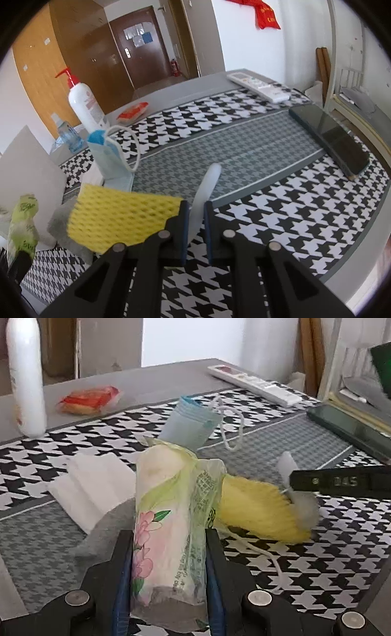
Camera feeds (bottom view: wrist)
- Tell me if the tissue pack @ <171, 536> is beyond 0.08 m from the camera. Format: JSON
- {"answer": true}
- In this photo, does the pump bottle @ <25, 369> lie less than 0.4 m from the point the shot was taken from? Format: JSON
- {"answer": true}
- distance from the pump bottle @ <25, 369> to pixel <358, 388>, in m? Format: JSON
- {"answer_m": 1.62}
- What's the camera's distance to pixel <3, 345>, in m? Format: JSON
- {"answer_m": 2.91}
- Compute the depth of pixel <358, 388> in camera coordinates. (in m) Format: JSON
- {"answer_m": 1.46}
- quick q: pixel <234, 400> under 0.2 m from the cam? Format: JSON
- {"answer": false}
